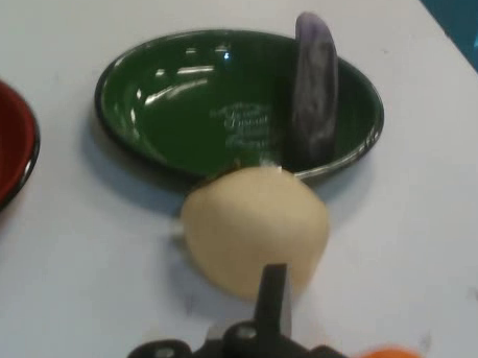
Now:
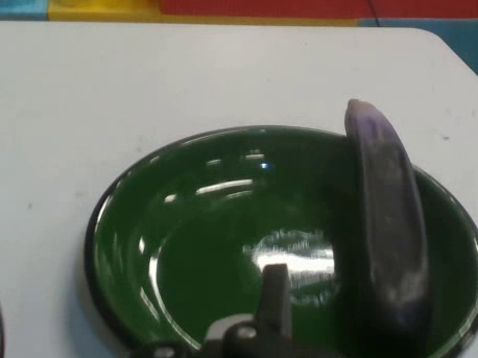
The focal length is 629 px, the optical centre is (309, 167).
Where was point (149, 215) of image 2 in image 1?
[143, 83]
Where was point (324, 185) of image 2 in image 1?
[276, 74]
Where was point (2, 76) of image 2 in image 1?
out of view
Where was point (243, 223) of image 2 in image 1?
[212, 96]
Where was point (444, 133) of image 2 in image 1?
[384, 48]
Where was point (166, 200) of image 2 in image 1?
[157, 74]
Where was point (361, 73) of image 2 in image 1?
[327, 3]
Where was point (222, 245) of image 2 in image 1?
[195, 108]
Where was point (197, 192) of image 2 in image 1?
[179, 71]
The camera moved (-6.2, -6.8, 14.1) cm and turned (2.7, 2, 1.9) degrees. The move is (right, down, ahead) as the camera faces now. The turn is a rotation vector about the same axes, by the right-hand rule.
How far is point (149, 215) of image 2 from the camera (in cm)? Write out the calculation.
Same point in image 1: (143, 83)
Lens distortion: small
Without the rotation = (143, 83) rotated by (-2.7, -2, -1.9) degrees = (118, 118)
Parallax in y = 118 − 215 = -97 px
Pixels from centre = 118 − 167 = -49 px
Depth = (focal length × move down − pixels from centre × move ahead) ÷ parallax = (629 × (-6.8) − (-49) × 14.1) ÷ (-97) = (-4277.2 − (-690.9)) ÷ (-97) = -3586.3 ÷ (-97) = 37.0 cm
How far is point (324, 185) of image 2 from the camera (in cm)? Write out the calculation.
Same point in image 1: (276, 74)
Lens distortion: small
Without the rotation = (276, 74) rotated by (-2.7, -2, -1.9) degrees = (252, 105)
Parallax in y = 105 − 185 = -80 px
Pixels from centre = 105 − 167 = -62 px
Depth = (focal length × move down − pixels from centre × move ahead) ÷ parallax = (629 × (-6.8) − (-62) × 14.1) ÷ (-80) = (-4277.2 − (-874.2)) ÷ (-80) = -3403 ÷ (-80) = 42.5 cm
